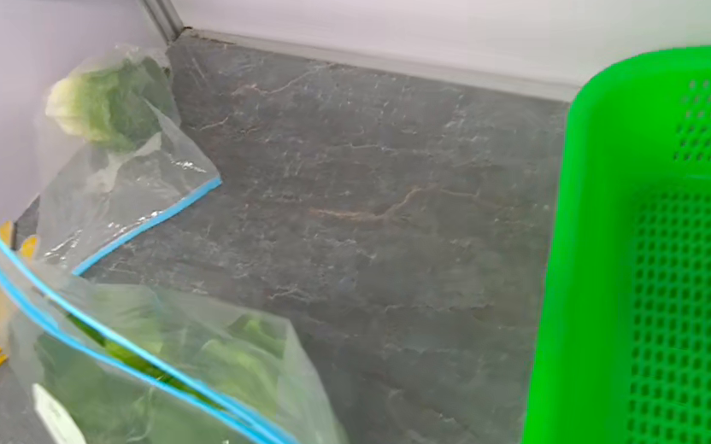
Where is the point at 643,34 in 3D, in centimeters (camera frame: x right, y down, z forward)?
(22.7, -14.7, 53.7)

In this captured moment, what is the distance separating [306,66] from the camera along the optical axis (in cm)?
73.2

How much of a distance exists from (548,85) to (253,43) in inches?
15.32

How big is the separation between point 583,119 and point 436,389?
0.21 meters

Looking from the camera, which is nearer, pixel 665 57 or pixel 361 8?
pixel 665 57

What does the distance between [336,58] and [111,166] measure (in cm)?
30.8

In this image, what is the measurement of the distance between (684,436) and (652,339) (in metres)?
0.06

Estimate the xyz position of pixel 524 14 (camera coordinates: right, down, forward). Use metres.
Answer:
(0.148, -0.182, 0.576)

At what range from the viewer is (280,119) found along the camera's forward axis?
0.69 m

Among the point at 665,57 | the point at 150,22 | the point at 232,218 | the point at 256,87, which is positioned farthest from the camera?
the point at 150,22

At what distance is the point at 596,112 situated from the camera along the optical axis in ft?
1.52

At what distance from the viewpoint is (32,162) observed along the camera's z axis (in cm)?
75.7

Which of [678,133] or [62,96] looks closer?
[678,133]

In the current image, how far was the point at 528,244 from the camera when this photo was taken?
0.52 m

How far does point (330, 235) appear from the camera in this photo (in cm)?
56.9

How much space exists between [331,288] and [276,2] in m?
0.39

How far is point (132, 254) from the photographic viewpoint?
62.0cm

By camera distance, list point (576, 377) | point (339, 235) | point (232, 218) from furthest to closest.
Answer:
point (232, 218)
point (339, 235)
point (576, 377)

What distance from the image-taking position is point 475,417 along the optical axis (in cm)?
45.0

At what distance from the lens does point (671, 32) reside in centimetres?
52.5

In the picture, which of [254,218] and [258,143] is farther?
[258,143]

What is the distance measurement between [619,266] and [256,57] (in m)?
0.50

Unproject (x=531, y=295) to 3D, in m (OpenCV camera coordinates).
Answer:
(0.128, 0.051, 0.494)
